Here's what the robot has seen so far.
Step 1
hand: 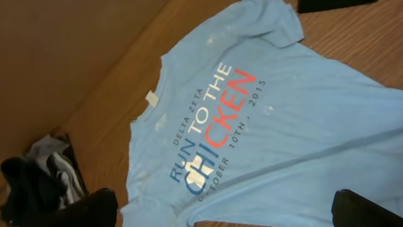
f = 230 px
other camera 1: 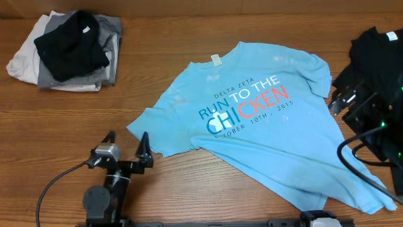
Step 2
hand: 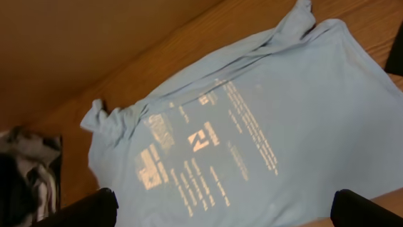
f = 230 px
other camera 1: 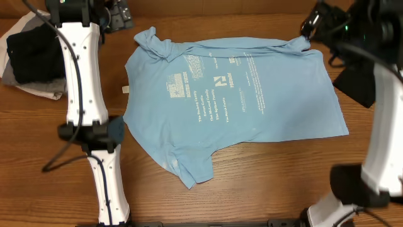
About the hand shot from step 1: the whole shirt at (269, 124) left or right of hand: right
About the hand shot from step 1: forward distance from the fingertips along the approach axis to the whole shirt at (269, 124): 14 in
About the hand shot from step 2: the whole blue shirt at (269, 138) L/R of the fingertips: right
